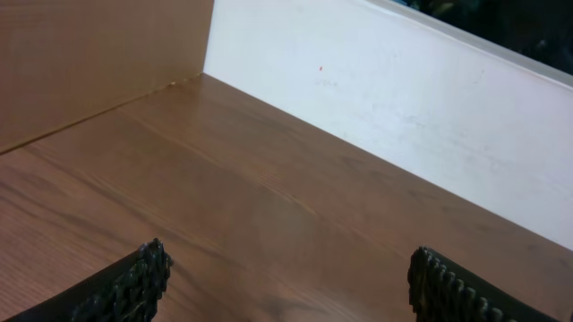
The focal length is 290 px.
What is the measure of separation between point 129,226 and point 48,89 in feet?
0.966

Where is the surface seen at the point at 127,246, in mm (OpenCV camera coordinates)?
(-237, 125, 423)

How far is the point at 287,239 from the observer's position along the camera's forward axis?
52.2 centimetres

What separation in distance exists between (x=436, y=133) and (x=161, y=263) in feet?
2.656

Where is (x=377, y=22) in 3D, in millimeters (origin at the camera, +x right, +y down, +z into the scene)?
(213, -335, 699)

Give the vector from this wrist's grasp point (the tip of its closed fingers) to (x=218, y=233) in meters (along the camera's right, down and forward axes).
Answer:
(-0.116, 0.088, 0.392)

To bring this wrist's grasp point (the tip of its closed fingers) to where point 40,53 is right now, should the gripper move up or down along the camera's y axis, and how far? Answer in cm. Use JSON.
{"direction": "up", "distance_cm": 21.0}

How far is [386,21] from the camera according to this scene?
0.692m

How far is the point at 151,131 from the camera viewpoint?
639mm

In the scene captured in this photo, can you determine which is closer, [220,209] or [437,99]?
[220,209]

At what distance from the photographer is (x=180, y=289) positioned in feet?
1.309

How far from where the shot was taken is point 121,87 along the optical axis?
65.4 cm

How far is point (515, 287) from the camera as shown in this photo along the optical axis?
604 mm

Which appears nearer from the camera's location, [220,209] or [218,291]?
[218,291]

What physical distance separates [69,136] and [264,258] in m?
0.441

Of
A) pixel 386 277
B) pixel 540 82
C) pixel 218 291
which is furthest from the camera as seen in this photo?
pixel 540 82

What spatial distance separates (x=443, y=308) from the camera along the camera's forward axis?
79 millimetres

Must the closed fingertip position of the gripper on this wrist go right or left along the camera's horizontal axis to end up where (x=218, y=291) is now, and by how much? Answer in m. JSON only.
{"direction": "left", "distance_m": 0.099}

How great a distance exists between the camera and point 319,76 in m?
0.807

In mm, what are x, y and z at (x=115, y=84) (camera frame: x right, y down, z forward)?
(-383, -169, 634)

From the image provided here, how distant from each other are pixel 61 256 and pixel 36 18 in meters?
0.362

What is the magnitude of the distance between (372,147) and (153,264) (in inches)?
32.07

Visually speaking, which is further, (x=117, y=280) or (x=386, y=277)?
(x=386, y=277)

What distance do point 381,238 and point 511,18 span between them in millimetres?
575

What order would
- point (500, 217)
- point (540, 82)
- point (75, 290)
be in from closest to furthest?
point (75, 290), point (540, 82), point (500, 217)

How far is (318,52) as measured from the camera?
2.548 ft

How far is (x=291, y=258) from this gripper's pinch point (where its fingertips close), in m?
0.420
